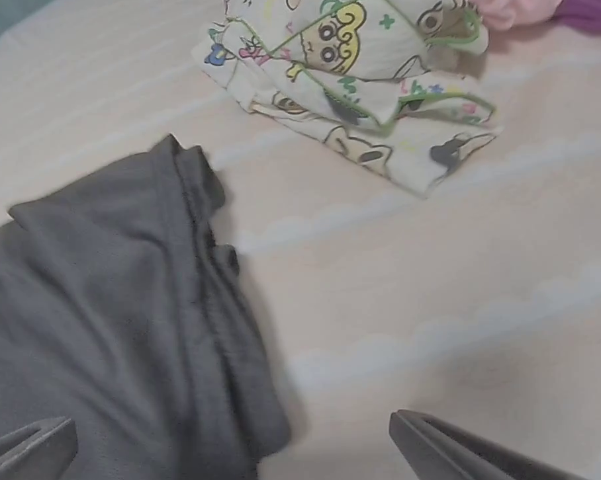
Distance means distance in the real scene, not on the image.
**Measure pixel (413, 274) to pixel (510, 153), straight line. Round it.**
A string stretched from pixel (413, 274) to pixel (510, 153) would measure 10 centimeters.

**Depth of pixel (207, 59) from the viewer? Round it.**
Pixel (207, 59) is at a depth of 27 centimeters.

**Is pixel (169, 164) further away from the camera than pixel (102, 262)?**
yes

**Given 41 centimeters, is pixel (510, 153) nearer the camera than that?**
yes

